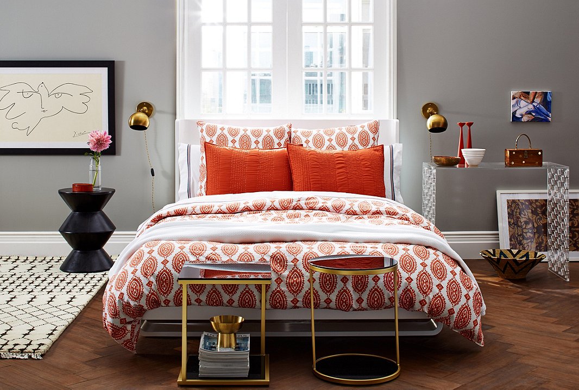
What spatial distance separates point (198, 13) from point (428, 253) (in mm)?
3171

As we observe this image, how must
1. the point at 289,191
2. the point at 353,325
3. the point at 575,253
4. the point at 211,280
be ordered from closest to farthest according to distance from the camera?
the point at 211,280, the point at 353,325, the point at 289,191, the point at 575,253

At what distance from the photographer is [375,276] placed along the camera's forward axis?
8.43 ft

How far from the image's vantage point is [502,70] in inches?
192

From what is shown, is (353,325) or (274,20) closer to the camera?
(353,325)

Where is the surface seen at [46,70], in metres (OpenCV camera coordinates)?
(-2.00, -1.02, 4.78)

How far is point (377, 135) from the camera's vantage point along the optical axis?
431 cm

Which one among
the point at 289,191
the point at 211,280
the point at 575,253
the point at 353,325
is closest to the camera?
the point at 211,280

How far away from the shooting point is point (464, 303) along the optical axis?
2598mm

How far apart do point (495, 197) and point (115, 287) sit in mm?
3316

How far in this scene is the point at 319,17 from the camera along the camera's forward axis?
4922mm

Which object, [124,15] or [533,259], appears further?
[124,15]

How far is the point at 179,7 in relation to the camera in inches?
189

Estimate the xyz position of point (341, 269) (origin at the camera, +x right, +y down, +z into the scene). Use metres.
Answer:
(0.21, 0.30, 2.36)

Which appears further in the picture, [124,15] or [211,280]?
[124,15]

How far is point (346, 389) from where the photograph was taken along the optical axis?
7.73 feet

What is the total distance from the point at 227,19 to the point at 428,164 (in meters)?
2.08

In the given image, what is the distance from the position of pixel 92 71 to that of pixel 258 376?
331 centimetres

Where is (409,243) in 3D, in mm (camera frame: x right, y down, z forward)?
(570, 231, 2742)

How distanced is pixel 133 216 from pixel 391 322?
110 inches

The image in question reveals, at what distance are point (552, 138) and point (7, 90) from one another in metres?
4.59

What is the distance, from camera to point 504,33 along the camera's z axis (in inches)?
191

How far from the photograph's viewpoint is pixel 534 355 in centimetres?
271
